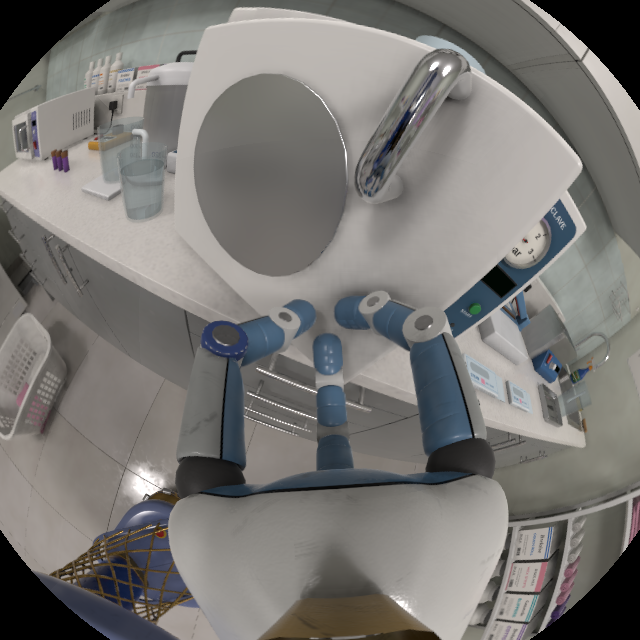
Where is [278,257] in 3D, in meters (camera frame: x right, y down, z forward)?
(-0.027, -0.040, 0.144)

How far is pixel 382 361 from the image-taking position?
295mm

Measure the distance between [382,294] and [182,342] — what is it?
1.540 feet

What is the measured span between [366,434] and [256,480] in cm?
60.4

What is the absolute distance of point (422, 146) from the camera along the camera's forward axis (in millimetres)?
67

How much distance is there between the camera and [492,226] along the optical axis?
6.9 centimetres

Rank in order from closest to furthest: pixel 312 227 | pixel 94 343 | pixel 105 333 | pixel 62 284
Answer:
pixel 312 227
pixel 62 284
pixel 105 333
pixel 94 343

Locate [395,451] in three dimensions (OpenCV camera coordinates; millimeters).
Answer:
(308, 536, 799)

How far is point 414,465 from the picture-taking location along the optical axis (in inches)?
45.19

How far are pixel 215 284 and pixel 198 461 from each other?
25.1 centimetres

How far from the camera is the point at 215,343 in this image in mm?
73

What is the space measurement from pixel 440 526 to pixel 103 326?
3.266 ft

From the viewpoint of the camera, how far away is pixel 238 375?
70 millimetres

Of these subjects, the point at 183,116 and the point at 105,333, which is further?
the point at 105,333

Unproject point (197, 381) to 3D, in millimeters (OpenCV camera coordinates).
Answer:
(-37, 19, 61)

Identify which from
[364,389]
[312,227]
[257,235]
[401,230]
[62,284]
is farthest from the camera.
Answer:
[62,284]

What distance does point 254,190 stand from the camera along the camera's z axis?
12.2cm

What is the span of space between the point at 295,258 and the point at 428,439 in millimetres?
118

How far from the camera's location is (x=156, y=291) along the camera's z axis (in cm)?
24.2

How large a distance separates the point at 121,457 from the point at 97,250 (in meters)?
1.005

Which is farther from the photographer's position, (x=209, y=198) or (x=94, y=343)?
(x=94, y=343)

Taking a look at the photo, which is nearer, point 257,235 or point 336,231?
point 336,231

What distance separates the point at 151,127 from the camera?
0.273 metres
